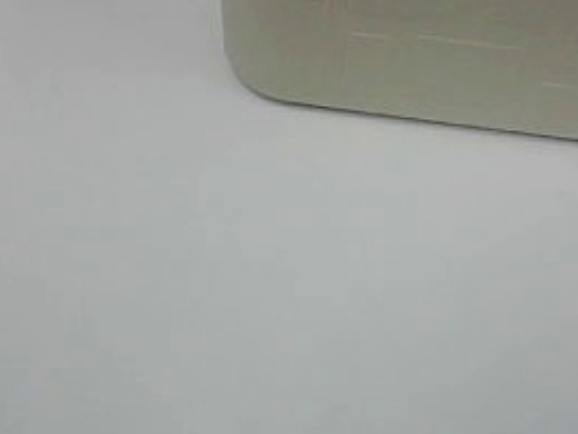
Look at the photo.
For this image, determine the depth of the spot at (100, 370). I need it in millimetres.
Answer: 367 mm
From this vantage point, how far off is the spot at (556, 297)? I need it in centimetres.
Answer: 39.5 cm
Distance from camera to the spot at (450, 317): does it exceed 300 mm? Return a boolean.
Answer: true
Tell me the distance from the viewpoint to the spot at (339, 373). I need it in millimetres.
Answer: 372 mm
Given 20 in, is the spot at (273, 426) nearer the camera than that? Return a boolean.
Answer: true
